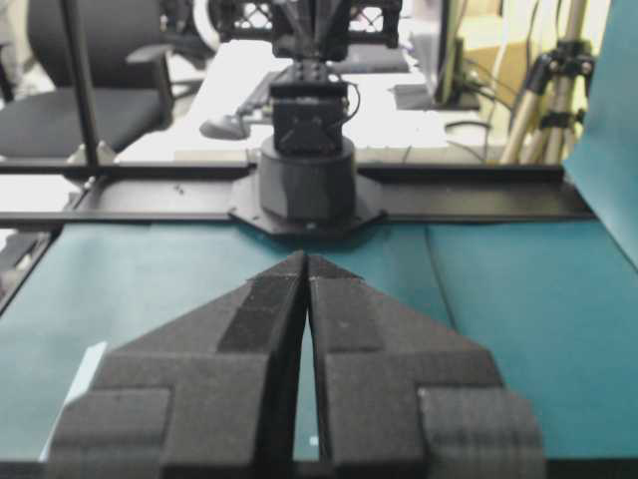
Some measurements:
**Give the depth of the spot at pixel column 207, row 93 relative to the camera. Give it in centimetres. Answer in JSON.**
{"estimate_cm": 126.7}

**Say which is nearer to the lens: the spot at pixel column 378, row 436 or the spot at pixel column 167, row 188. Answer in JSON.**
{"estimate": "spot at pixel column 378, row 436"}

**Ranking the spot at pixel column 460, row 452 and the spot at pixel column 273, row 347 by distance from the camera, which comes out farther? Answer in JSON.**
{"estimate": "spot at pixel column 273, row 347"}

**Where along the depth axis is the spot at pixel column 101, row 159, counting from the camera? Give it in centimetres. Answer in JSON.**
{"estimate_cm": 88.6}

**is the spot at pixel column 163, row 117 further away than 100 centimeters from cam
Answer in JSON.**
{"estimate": true}

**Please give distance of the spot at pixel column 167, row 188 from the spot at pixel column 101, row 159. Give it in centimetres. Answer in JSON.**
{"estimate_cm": 11.6}

